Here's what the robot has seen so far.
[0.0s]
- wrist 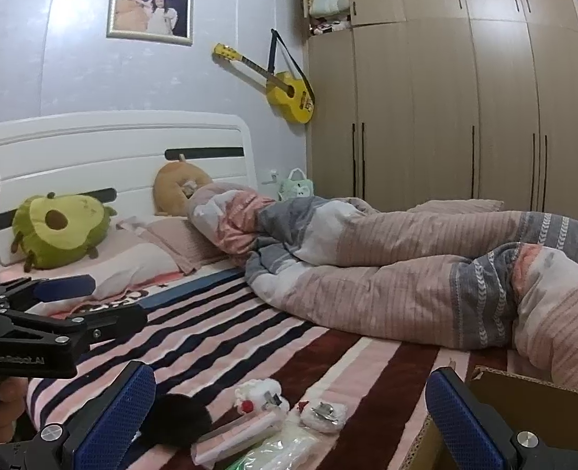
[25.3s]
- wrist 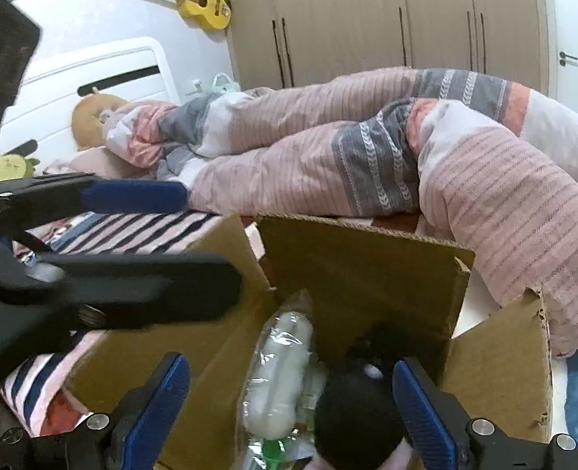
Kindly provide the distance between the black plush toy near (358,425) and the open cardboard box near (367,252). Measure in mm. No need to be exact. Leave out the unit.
91
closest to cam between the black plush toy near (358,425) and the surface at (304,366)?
black plush toy near (358,425)
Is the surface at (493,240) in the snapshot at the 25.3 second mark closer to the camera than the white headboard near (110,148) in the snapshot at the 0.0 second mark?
Yes
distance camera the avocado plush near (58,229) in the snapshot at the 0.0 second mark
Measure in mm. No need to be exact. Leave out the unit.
811
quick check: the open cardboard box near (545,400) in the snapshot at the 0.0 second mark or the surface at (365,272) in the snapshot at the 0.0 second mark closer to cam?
open cardboard box near (545,400) in the snapshot at the 0.0 second mark
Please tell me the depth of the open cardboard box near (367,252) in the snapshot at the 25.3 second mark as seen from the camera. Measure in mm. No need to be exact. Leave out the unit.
172
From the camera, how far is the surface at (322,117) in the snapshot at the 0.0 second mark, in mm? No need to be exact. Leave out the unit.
2356
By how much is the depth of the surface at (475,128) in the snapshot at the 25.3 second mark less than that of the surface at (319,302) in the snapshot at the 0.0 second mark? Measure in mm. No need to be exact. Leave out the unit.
332
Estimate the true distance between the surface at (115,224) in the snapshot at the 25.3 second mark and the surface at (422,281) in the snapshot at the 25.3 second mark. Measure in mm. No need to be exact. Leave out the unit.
753
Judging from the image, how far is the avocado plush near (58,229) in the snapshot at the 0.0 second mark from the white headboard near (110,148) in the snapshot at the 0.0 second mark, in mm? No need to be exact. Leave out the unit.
472
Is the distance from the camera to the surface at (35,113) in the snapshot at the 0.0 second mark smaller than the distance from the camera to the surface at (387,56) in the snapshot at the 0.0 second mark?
Yes
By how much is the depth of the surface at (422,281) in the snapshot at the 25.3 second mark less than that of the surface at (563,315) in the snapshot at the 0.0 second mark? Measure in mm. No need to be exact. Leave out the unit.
143
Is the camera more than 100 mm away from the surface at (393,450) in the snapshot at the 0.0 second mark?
Yes
